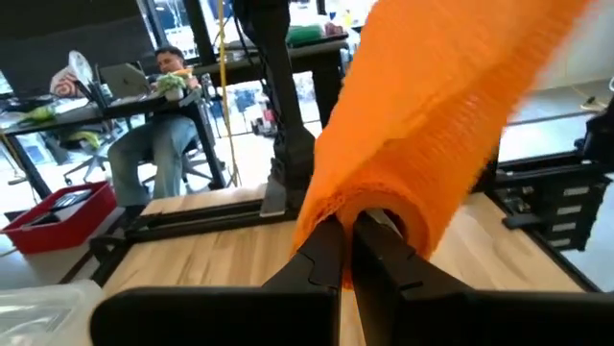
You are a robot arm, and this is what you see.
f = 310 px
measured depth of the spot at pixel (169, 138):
2.19 meters
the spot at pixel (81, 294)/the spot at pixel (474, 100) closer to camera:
the spot at pixel (474, 100)
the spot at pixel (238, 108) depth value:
3.39 meters
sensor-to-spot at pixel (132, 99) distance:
1.87 meters
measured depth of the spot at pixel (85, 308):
0.29 meters
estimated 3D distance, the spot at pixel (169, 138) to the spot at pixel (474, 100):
2.35 meters
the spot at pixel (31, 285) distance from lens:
1.80 meters
